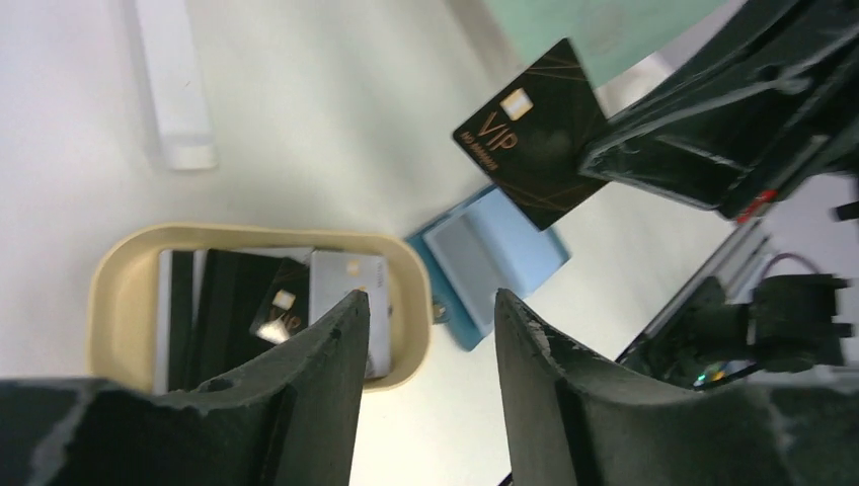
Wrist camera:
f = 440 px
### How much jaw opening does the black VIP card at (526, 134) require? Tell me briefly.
Measured across, the black VIP card at (526, 134) comes to 5.2 centimetres.

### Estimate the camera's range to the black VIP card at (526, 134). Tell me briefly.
The distance from the camera to the black VIP card at (526, 134) is 17.7 centimetres.

